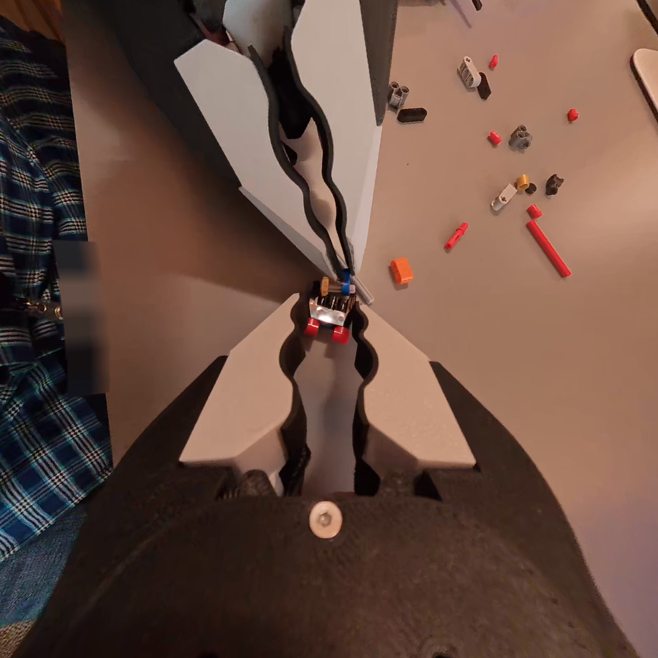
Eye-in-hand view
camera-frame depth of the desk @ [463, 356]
About 0.167 metres.
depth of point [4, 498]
About 0.167 metres.
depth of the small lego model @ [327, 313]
About 0.143 metres.
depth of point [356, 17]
About 0.089 metres.
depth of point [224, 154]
About 0.108 metres.
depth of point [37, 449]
About 0.178 metres.
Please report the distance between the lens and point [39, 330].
Approximately 0.151 metres.
